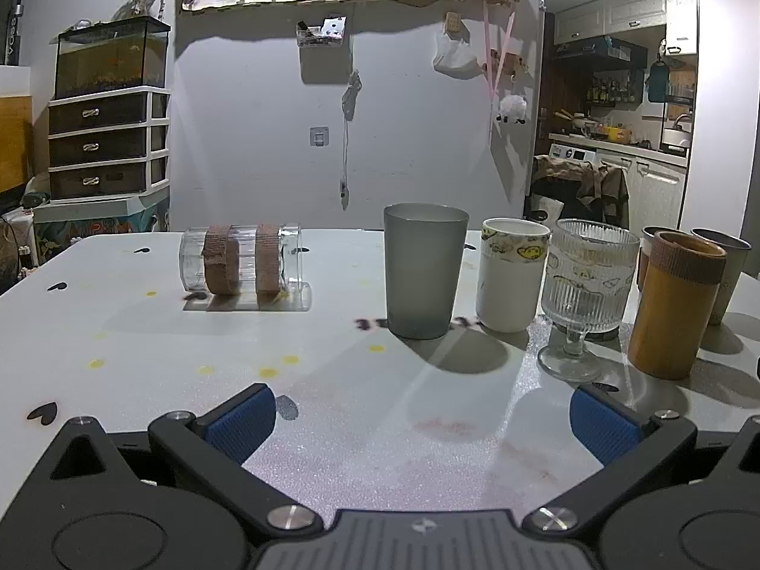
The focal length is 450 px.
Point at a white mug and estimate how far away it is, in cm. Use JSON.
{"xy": [511, 273], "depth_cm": 39.6}
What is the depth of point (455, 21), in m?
1.167
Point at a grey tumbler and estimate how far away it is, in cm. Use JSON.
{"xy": [425, 279], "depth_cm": 38.4}
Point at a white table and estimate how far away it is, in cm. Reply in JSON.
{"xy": [125, 327], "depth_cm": 37.4}
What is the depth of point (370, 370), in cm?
35.4
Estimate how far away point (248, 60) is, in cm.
110.8
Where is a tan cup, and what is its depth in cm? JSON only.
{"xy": [676, 306], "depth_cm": 33.3}
